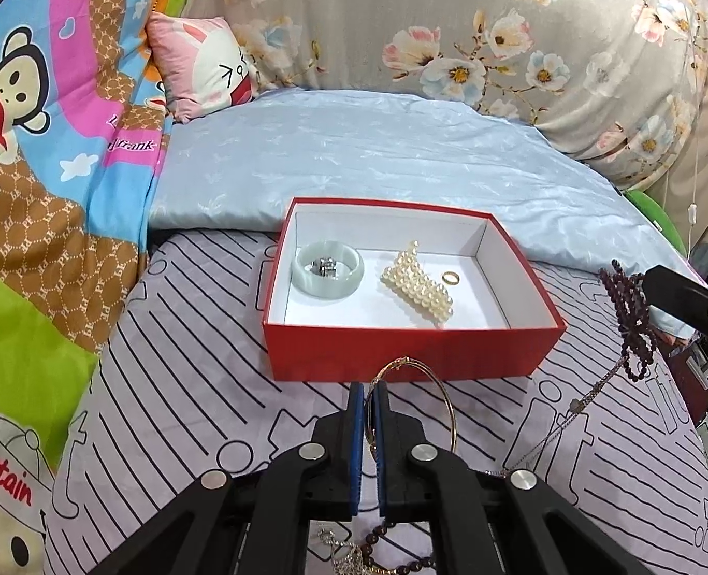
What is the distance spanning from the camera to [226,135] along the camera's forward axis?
21.85 inches

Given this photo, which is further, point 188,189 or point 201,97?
point 201,97

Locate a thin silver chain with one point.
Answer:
(575, 411)

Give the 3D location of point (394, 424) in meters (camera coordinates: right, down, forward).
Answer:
(0.012, 0.042, 0.090)

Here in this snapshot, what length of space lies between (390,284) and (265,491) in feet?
0.915

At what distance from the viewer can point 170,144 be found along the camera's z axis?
1.700ft

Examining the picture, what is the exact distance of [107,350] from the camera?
22.3 cm

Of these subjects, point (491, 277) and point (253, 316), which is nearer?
point (253, 316)

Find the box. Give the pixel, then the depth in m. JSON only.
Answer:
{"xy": [409, 348], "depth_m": 0.210}

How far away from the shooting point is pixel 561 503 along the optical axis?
1.89 inches

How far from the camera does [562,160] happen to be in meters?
0.845

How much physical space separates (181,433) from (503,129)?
44.11 inches

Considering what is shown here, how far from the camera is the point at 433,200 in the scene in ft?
1.349

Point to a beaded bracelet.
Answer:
(401, 569)

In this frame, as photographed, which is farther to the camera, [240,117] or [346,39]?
[346,39]

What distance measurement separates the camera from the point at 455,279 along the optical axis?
1.130ft

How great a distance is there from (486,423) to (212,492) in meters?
0.216

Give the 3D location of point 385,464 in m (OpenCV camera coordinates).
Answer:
(0.008, 0.046, 0.073)

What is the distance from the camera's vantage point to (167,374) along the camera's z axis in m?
0.219

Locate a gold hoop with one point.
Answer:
(446,405)

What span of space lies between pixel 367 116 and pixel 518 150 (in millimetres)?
437
